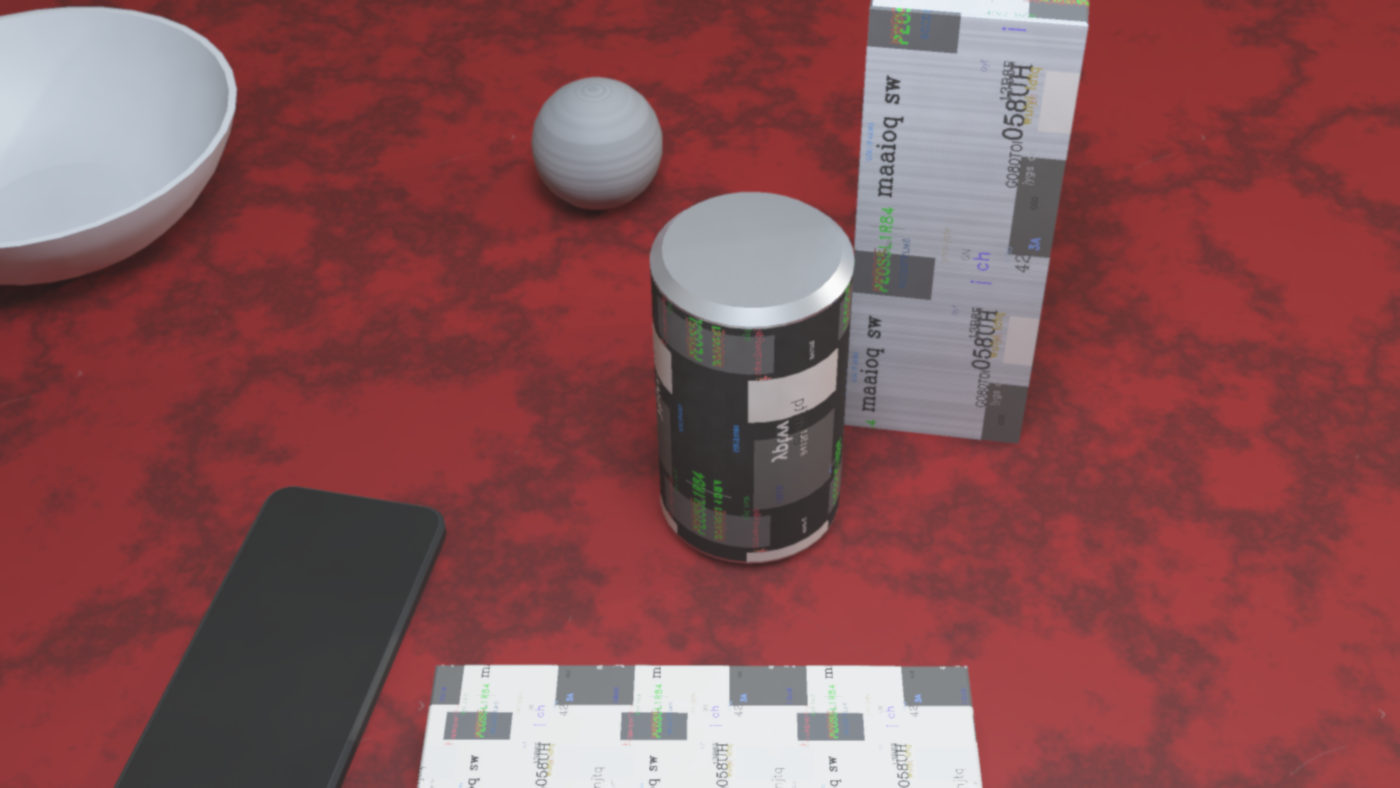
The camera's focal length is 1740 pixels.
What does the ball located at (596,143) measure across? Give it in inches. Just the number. 2.2
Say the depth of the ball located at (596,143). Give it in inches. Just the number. 28.7
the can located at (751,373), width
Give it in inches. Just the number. 2.5
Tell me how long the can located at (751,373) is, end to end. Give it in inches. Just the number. 5.2
